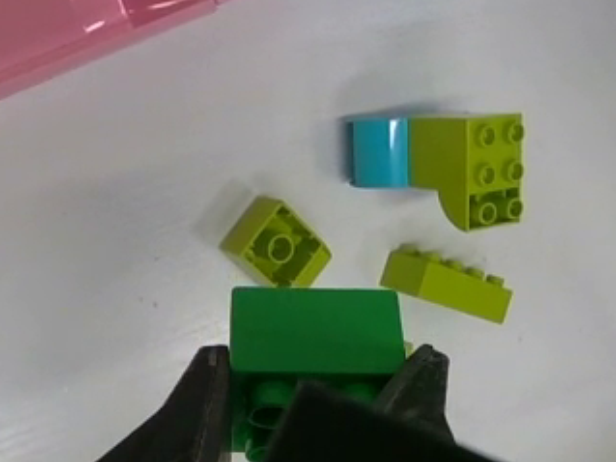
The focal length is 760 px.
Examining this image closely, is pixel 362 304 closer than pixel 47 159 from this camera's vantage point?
Yes

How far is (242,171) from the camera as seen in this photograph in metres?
0.349

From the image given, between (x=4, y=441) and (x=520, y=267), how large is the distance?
30.0 centimetres

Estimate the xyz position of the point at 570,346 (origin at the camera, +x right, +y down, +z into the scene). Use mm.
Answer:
(167, 74, 489)

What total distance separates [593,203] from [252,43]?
0.830 feet

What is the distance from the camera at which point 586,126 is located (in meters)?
0.467

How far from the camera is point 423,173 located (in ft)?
1.129

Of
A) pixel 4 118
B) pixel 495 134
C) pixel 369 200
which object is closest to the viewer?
pixel 4 118

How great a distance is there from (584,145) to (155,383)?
294mm

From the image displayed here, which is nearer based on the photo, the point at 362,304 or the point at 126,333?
the point at 362,304

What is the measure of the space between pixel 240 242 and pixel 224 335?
48mm

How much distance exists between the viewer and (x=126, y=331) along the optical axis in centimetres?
33.0

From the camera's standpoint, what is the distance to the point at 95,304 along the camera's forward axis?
321 millimetres

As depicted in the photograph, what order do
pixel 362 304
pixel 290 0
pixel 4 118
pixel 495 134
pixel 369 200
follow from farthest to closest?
1. pixel 369 200
2. pixel 290 0
3. pixel 495 134
4. pixel 4 118
5. pixel 362 304

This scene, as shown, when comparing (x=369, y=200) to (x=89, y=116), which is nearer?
(x=89, y=116)

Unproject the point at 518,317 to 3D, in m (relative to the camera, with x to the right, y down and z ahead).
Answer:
(0.126, 0.053, 0.460)

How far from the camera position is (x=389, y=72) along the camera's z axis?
1.265 ft

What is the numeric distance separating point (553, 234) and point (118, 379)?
0.276m

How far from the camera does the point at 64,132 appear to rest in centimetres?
30.5

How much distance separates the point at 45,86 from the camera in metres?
0.299

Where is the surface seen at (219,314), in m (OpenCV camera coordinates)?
(-0.042, 0.039, 0.353)

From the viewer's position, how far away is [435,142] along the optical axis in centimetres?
33.6

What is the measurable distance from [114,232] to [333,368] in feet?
0.686
